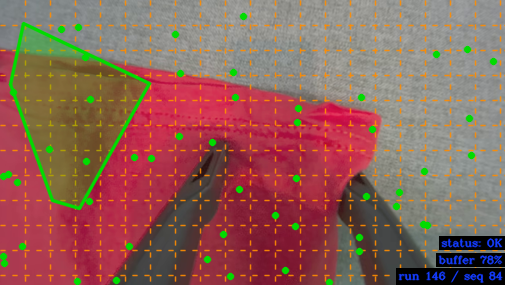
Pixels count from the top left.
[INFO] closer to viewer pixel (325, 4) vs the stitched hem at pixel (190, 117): Pixel (325, 4).
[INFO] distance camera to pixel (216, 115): 11.7 cm.
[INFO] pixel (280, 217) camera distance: 11.4 cm.
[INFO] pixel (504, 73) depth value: 8.8 cm.
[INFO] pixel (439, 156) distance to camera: 9.2 cm.
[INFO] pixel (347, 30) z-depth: 9.7 cm.
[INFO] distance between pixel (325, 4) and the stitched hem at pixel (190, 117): 7.7 cm.
